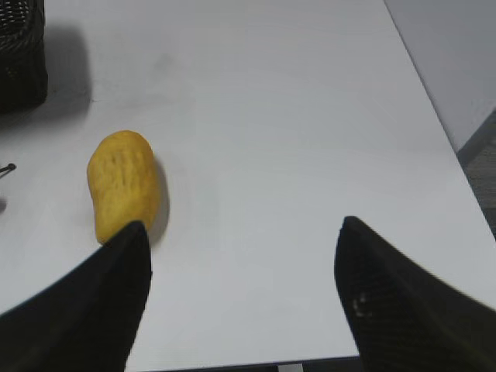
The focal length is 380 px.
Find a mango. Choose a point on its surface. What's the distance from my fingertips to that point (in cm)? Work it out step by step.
Where the fingertips would meet: pixel (246, 251), depth ≈ 12.1 cm
Mango: pixel (122, 185), depth ≈ 32.9 cm
Forward = object depth - fingertip depth = 32.9 - 12.1 = 20.8 cm
Right of the fingertips ≈ -10.8 cm
Down from the fingertips ≈ -1.4 cm
Total distance = sqrt(forward^2 + right^2 + down^2) = sqrt(20.8^2 + (-10.8)^2 + (-1.4)^2) = 23.5 cm
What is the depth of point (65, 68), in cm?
48.4
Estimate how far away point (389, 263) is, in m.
0.090
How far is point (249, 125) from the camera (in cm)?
43.9
